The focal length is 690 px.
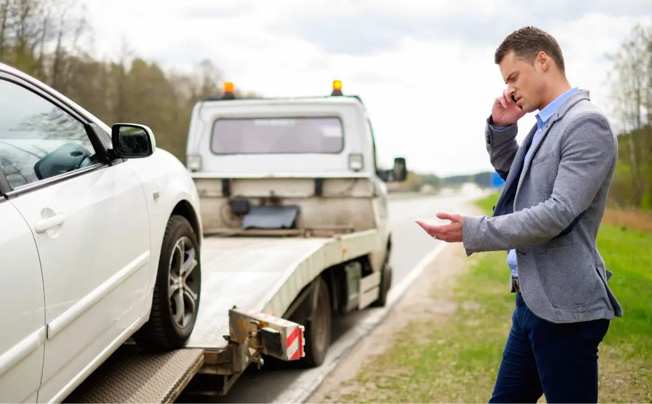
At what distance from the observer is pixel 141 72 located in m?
31.2

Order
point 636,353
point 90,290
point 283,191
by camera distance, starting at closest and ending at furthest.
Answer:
point 90,290 → point 636,353 → point 283,191

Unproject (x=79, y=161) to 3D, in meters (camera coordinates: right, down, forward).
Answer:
(-1.16, -0.19, 3.22)

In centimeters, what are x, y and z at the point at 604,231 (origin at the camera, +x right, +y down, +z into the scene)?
(448, 47, 1102)

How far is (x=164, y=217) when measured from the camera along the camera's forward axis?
3822 millimetres

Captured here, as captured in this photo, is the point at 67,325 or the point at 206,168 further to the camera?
the point at 206,168

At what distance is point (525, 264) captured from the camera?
257cm

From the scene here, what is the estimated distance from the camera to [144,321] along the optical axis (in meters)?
3.57

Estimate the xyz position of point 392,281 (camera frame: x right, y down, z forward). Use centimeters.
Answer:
(115, 137, 1185)

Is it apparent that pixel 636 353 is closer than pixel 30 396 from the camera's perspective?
No

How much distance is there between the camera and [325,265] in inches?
241

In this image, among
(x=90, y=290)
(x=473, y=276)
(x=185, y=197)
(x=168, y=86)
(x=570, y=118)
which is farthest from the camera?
(x=168, y=86)

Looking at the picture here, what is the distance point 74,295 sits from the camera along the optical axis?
2.74 m

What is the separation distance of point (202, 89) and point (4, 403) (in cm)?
4718

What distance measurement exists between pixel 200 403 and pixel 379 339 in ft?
8.18

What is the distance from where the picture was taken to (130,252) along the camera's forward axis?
333 centimetres

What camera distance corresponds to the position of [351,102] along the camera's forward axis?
816 cm

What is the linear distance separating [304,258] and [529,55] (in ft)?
10.7

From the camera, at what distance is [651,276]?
686cm

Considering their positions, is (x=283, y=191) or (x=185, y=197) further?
(x=283, y=191)

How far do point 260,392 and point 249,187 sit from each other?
312 centimetres

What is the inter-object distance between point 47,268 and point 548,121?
6.31 ft

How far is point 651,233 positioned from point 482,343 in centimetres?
448
